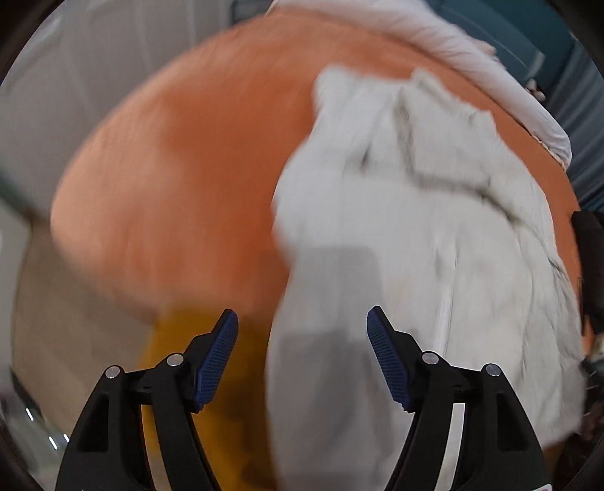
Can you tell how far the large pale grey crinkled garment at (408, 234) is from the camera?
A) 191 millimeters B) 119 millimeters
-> A) 191 millimeters
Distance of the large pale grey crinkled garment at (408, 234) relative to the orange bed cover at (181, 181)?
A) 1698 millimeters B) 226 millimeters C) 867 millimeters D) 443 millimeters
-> B) 226 millimeters
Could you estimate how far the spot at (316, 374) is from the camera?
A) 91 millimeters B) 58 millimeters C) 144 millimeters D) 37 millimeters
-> C) 144 millimeters
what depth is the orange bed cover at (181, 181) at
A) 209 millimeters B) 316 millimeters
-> A) 209 millimeters
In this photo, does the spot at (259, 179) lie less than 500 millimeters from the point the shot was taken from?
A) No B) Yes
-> B) Yes
